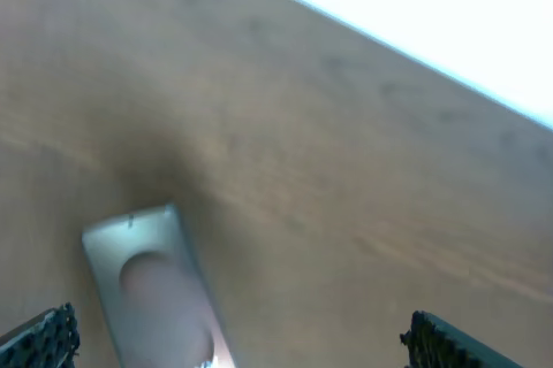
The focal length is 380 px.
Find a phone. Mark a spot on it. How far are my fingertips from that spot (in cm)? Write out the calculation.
Where the fingertips would meet: at (246, 332), depth ≈ 9.5 cm
Phone: at (176, 362), depth ≈ 26.4 cm
Forward = object depth - fingertip depth = 26.4 - 9.5 = 16.9 cm
Right of the fingertips ≈ -5.1 cm
Down from the fingertips ≈ 8.1 cm
Distance = sqrt(forward^2 + right^2 + down^2) = sqrt(16.9^2 + (-5.1)^2 + 8.1^2) = 19.4 cm
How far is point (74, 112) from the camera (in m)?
0.32
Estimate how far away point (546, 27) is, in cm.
52.2
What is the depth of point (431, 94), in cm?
56.0
